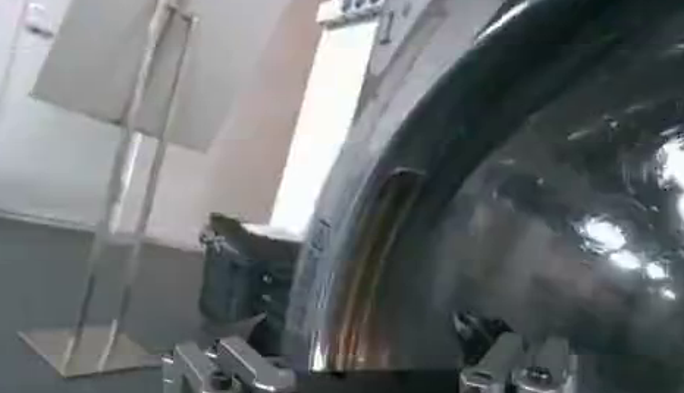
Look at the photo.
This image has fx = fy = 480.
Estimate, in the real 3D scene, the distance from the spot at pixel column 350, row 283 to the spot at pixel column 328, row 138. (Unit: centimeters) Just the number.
149.1

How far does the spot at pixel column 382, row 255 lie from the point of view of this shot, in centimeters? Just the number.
33.0

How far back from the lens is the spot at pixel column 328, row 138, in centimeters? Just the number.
179.5

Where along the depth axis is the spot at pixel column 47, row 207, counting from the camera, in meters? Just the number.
2.965

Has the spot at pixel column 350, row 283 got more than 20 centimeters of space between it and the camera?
yes

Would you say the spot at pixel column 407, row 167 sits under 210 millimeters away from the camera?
no

